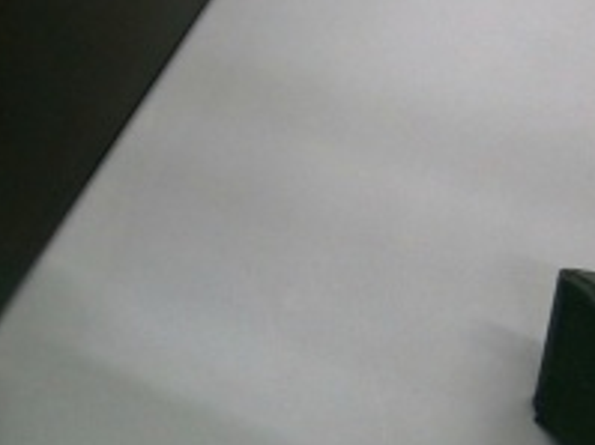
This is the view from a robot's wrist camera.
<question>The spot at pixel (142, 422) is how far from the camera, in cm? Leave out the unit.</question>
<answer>12.0</answer>
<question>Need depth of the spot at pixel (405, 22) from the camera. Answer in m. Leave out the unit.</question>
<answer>0.178</answer>
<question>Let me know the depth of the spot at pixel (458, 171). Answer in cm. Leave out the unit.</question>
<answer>15.2</answer>
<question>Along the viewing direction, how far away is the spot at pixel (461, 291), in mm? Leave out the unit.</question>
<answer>136</answer>
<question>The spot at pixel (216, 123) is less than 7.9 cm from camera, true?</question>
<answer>nope</answer>
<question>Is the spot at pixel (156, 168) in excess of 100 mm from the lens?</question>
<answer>yep</answer>
